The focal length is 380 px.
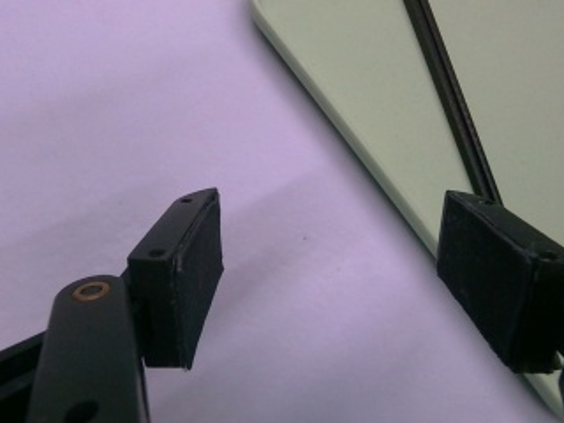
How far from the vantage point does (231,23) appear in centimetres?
18.3

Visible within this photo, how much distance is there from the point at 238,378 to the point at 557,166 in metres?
0.197

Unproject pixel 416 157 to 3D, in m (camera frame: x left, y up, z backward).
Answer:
(-0.063, 0.025, -0.177)

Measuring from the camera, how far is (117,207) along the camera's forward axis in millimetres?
140

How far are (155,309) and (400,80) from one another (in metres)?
0.170

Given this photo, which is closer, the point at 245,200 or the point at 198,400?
the point at 198,400

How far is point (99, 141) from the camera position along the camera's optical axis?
0.482 feet

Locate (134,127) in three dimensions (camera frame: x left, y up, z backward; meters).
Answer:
(0.058, 0.033, -0.152)

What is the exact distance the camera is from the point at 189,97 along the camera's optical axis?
6.43 inches

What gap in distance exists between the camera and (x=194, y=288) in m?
0.082

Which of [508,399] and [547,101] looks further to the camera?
[547,101]

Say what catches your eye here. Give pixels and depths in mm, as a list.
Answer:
- chopsticks (448,97): 194 mm

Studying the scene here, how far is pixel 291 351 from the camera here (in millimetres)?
137

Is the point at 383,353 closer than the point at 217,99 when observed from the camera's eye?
Yes

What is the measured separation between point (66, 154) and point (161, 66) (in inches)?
2.17

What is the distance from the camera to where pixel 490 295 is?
3.13 inches

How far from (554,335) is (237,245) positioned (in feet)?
0.336

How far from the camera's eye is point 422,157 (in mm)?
178
